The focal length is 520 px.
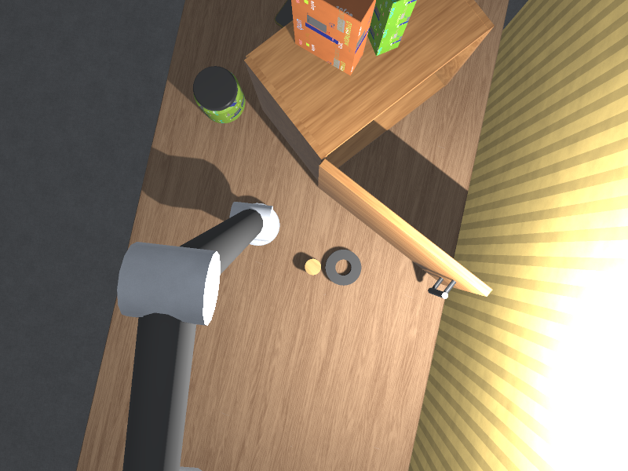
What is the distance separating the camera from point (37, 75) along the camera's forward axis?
1.857 meters

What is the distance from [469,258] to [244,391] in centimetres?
66.4

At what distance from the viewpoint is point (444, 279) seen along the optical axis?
93.4cm

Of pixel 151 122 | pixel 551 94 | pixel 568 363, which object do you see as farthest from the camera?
pixel 151 122

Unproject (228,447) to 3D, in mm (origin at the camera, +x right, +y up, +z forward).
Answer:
(-171, -425, 1037)

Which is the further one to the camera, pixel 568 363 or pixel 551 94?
pixel 551 94

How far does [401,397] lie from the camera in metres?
1.039

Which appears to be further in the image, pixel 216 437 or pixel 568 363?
pixel 216 437

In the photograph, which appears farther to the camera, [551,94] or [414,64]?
[551,94]

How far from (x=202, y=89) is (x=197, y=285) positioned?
64.0 cm

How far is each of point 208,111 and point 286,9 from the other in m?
0.280

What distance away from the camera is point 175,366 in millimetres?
430

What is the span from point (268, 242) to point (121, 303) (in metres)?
0.614

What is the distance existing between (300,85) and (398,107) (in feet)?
1.082

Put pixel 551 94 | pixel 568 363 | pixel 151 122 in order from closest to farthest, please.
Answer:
1. pixel 568 363
2. pixel 551 94
3. pixel 151 122

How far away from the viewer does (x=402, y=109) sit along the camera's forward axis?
1045mm

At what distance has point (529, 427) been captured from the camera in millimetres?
818

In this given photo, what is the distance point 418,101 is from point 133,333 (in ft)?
2.441

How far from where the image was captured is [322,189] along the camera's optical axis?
3.381 feet

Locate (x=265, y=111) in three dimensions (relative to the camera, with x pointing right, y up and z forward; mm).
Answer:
(-96, 246, 1026)

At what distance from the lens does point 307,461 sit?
3.398 ft

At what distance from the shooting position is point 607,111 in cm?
79.5

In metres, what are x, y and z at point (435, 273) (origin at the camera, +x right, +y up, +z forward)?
(0.225, -0.071, 0.959)
